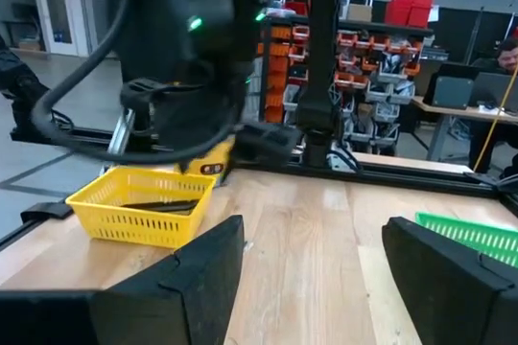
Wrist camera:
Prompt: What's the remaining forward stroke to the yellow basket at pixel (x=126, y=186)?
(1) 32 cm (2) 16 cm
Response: (1)

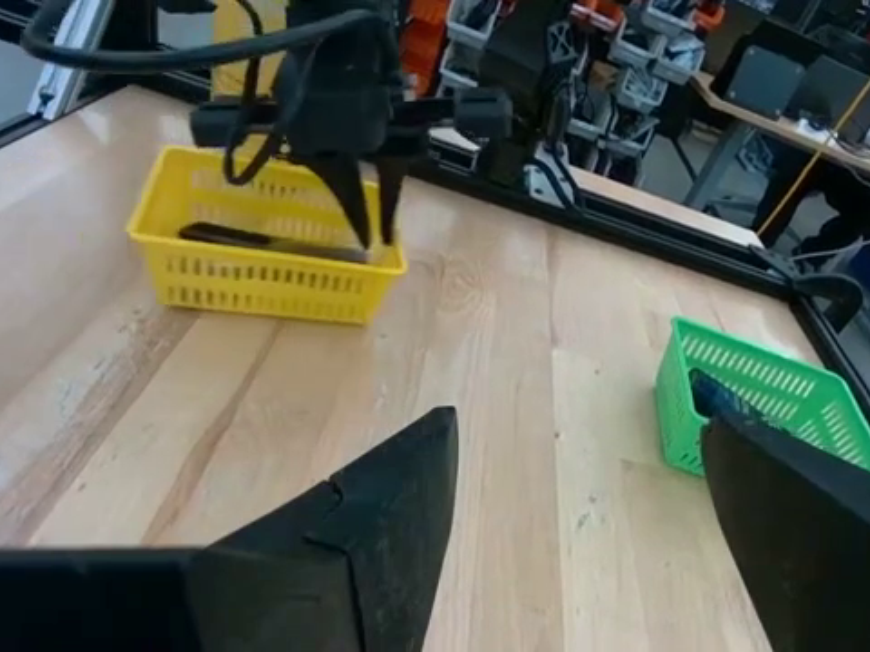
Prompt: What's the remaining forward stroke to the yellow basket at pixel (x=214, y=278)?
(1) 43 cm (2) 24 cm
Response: (2)

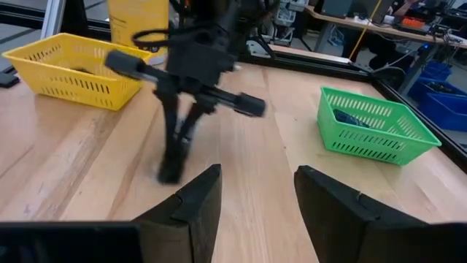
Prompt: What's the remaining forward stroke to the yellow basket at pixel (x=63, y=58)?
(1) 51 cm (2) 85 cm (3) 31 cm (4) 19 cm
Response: (3)

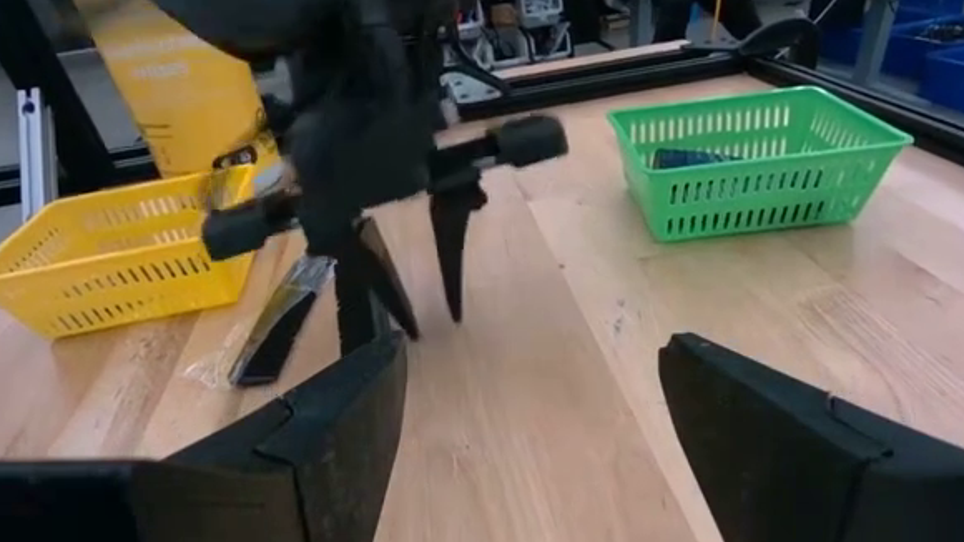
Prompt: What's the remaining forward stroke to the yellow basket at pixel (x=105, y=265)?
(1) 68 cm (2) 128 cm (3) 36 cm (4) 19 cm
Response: (4)

